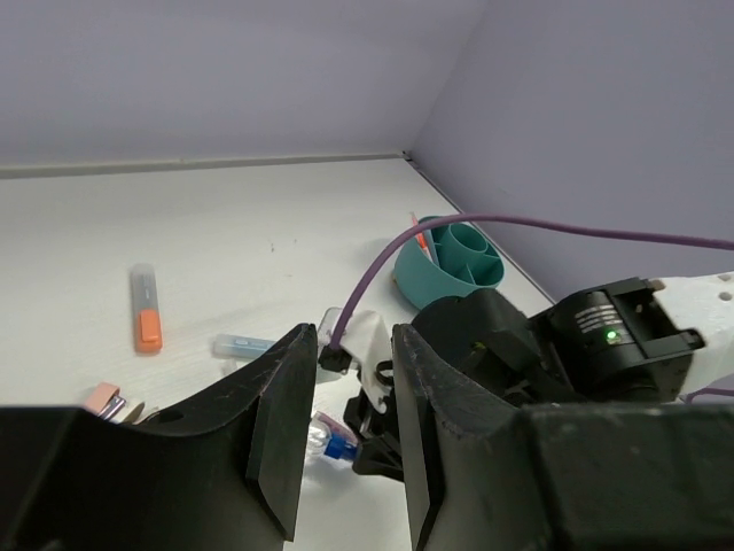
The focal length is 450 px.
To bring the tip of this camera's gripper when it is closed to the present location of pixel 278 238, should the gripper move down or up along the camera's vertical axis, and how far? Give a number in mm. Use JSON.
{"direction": "up", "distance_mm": 81}

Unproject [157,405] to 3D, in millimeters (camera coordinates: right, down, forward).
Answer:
(-201, 117, 422)

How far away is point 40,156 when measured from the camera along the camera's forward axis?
59.0 cm

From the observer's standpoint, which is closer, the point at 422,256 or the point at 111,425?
the point at 111,425

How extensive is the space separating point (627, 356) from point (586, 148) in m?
0.638

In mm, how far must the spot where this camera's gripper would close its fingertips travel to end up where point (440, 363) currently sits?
49

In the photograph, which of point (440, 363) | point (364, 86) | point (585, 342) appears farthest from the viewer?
point (364, 86)

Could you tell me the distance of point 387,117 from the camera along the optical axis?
0.947 meters

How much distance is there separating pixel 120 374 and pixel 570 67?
0.831 metres

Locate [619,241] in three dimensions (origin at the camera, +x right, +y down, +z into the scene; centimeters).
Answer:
(44.0, -7.2, 78.5)

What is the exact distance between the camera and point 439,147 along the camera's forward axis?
1.020m

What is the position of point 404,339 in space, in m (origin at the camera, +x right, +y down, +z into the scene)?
(0.009, 0.016, 0.125)

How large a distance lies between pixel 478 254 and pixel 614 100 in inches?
15.22

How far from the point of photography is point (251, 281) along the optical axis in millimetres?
579

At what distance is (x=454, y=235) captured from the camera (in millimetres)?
667

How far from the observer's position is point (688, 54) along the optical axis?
65.9cm

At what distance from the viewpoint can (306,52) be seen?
71.7cm

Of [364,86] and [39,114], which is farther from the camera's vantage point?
[364,86]

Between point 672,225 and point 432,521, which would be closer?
point 432,521

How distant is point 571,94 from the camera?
2.587 feet

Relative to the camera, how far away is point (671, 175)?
70.7 cm

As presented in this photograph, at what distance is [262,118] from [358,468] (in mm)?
593

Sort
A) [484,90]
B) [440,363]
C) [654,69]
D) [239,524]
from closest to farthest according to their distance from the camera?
1. [239,524]
2. [440,363]
3. [654,69]
4. [484,90]

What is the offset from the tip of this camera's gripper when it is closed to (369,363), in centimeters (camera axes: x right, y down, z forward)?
(0.5, 4.3, 17.9)

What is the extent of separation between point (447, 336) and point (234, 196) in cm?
51.5

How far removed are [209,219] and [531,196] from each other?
60.8 centimetres

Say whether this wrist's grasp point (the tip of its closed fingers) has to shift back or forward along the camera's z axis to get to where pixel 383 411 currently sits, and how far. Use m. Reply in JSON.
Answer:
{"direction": "forward", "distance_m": 0.190}
